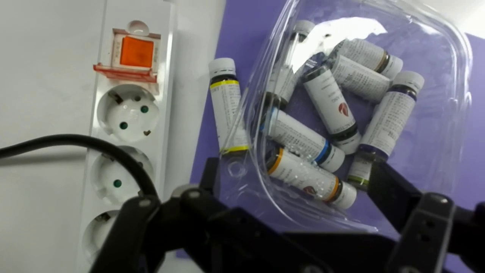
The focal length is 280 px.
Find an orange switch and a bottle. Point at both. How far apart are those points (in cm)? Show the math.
Orange switch: pixel (137, 48), depth ~ 19.9 cm
Bottle: pixel (395, 108), depth ~ 21.8 cm
Gap in the image plane ~ 19.9 cm
Depth gap = 21.8 - 19.9 = 1.9 cm
Distance = sqrt(gap in the image plane**2 + depth gap**2) = sqrt(19.9**2 + 1.9**2) = 20.0 cm
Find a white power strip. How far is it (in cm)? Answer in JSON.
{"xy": [132, 102], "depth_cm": 20.7}
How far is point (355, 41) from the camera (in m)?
0.242
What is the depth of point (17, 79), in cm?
21.6
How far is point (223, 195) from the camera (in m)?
0.233
